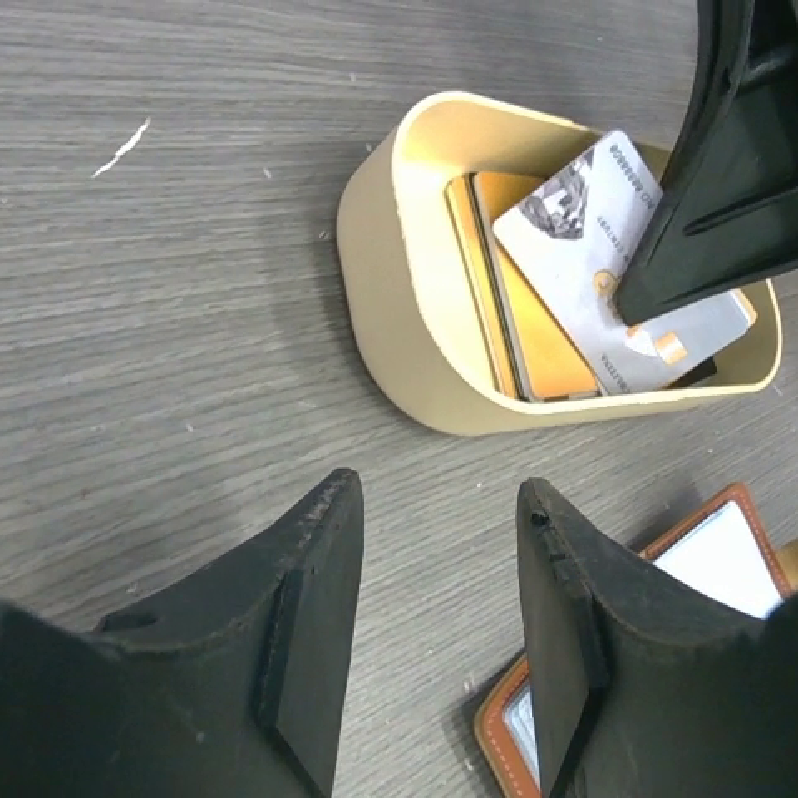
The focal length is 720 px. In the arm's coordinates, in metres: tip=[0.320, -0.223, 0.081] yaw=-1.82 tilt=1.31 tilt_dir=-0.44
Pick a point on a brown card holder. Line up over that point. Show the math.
Brown card holder: pixel (491, 727)
Where the gripper would land: (301, 539)
Error right in the image ≈ 0.062 m
Error up in the image ≈ -0.049 m
Image right, in the arm's axes = (cos(yaw), sin(yaw)) = (cos(-1.82), sin(-1.82)) = (-0.247, -0.969)
Image up, in the arm's axes = (-sin(yaw), cos(yaw)) = (0.969, -0.247)
Move = error right * image right + error up * image up = 0.062 * (-0.247, -0.969) + (-0.049) * (0.969, -0.247) = (-0.063, -0.048) m
New position = tip + move = (0.320, -0.223) + (-0.063, -0.048) = (0.257, -0.271) m
Distance to move = sqrt((-0.063)^2 + (-0.048)^2) = 0.079 m
Lined up before moving (within 0.02 m)? 0.079 >= 0.02, so no
